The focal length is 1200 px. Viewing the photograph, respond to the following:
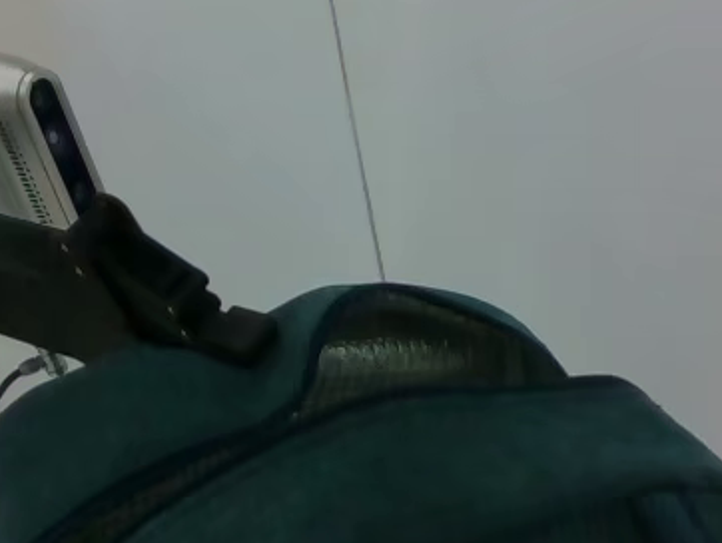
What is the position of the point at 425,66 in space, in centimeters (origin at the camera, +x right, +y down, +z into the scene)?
(3.9, -12.3, 73.9)

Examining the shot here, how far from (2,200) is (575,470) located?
340mm

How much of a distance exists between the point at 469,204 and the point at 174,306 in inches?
14.45

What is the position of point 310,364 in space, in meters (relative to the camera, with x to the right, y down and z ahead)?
(-0.015, 0.027, 0.347)

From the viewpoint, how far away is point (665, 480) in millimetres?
326

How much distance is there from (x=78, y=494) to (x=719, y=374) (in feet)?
1.251

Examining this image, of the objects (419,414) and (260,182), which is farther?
(260,182)

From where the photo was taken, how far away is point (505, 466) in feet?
1.061

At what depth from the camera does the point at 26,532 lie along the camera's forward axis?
1.028ft

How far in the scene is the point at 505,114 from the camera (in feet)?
2.270

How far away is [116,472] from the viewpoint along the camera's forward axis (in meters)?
0.321

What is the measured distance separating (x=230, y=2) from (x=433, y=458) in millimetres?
631

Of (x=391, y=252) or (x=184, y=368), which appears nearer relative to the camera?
(x=184, y=368)

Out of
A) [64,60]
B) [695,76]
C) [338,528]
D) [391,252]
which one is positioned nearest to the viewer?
[338,528]

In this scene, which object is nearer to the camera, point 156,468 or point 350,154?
point 156,468

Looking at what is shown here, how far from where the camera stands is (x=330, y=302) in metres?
0.366

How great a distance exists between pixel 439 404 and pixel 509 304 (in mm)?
373

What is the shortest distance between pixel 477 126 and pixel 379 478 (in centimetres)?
42.2

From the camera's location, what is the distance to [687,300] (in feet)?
2.012

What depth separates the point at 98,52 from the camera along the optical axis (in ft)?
3.483

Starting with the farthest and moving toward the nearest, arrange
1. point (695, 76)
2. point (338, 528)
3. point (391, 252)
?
point (391, 252)
point (695, 76)
point (338, 528)

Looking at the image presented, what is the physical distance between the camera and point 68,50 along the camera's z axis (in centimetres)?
110.7

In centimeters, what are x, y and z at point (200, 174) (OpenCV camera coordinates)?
(-12.7, -7.6, 95.4)
